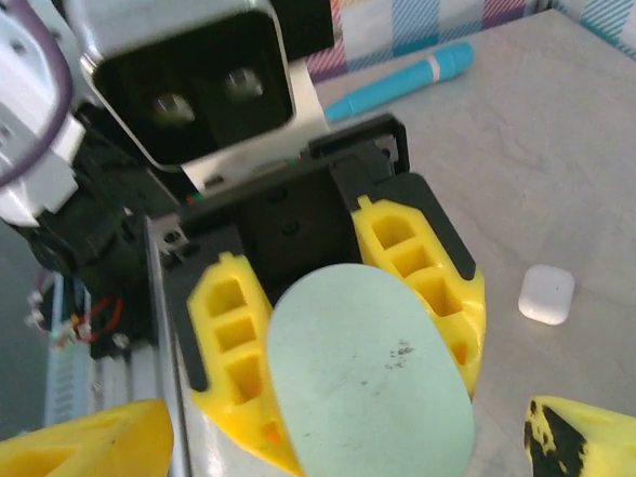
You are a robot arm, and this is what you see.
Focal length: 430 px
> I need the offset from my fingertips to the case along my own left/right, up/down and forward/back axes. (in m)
0.005 m to the right, 0.008 m up, 0.001 m forward
